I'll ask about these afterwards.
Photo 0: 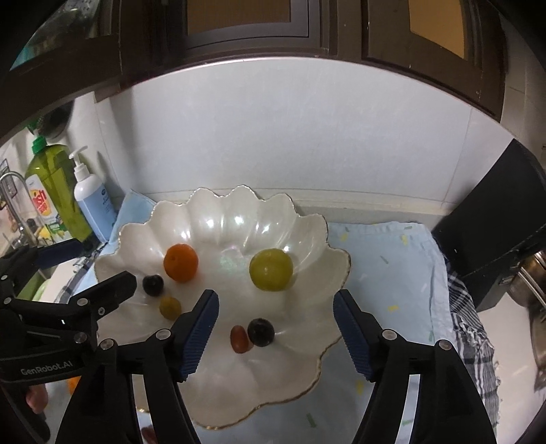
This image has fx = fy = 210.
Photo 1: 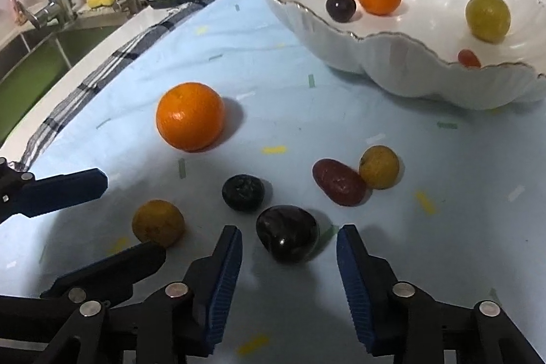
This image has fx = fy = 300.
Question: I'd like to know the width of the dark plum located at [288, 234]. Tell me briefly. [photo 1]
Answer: 3 centimeters or so.

